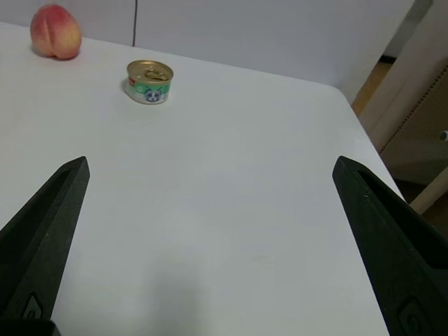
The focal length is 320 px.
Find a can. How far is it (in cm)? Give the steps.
Location: (147, 87)
Endpoints: (128, 79), (170, 84)
Size in pixels = √((170 - 128)² + (84 - 79)²) = 42 px
Real size ≈ 5.9 cm
Distance = focal length × real size / size in pixels = 320 × 5.9 / 42 = 45.0 cm
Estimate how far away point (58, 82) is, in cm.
46.7
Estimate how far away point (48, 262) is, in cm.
8.4
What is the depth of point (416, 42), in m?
1.269
